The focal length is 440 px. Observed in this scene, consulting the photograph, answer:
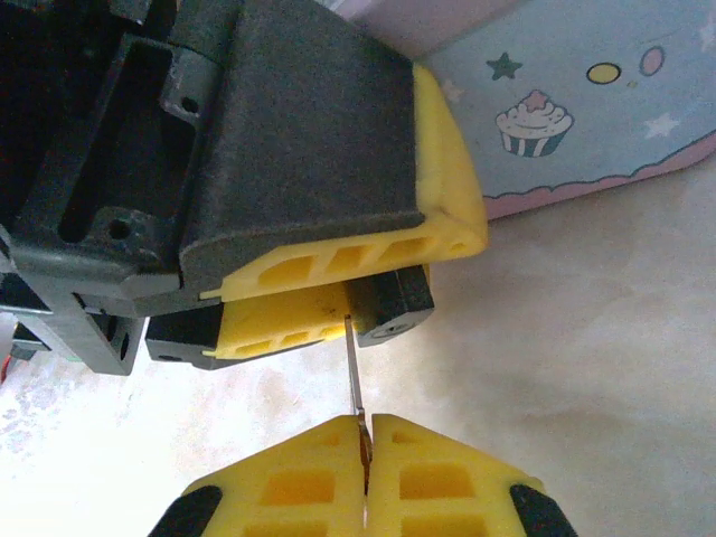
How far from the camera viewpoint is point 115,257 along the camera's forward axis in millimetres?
62

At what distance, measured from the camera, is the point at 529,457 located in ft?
0.33

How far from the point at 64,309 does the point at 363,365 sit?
9.5cm

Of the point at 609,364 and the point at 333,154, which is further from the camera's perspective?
the point at 609,364

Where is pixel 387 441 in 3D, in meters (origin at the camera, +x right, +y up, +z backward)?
(0.005, -0.030, -0.079)

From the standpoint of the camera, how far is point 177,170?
0.234ft

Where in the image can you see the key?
[355, 375]

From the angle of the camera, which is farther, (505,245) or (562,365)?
(505,245)

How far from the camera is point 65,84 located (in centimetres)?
5.7

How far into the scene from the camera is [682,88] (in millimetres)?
89

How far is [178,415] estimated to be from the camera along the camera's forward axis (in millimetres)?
212

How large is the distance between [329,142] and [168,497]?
17.7cm

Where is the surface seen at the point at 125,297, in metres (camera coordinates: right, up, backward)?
(-0.035, -0.004, -0.066)

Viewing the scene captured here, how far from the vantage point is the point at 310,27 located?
0.08 m

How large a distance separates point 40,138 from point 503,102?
8.6 cm

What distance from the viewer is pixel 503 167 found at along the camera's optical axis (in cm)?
11.4

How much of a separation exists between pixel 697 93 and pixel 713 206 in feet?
0.09

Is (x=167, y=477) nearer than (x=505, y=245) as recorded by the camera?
No

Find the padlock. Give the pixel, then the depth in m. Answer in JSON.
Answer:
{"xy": [394, 303], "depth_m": 0.097}
